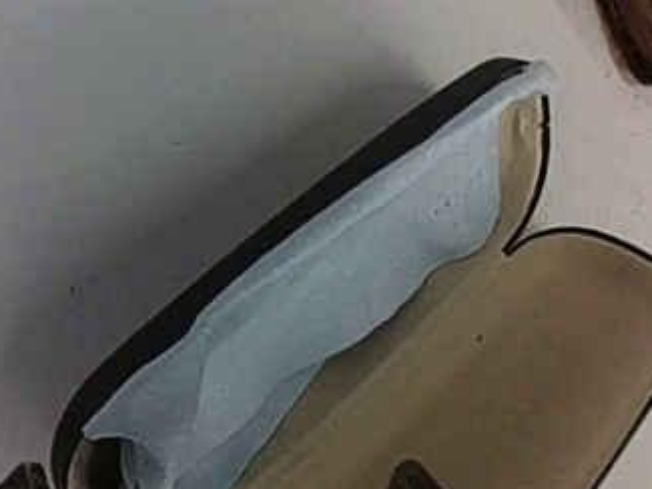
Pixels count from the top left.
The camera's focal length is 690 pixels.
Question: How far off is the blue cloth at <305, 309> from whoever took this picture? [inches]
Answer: ~5.7 in.

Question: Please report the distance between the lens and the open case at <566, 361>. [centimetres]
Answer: ~17.9 cm.

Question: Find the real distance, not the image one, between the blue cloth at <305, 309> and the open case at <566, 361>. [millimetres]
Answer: ~80 mm.

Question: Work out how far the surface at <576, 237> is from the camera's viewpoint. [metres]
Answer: ~0.207 m.

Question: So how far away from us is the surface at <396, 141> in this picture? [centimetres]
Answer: ~14.6 cm.

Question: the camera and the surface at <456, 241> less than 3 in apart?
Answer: Nope.

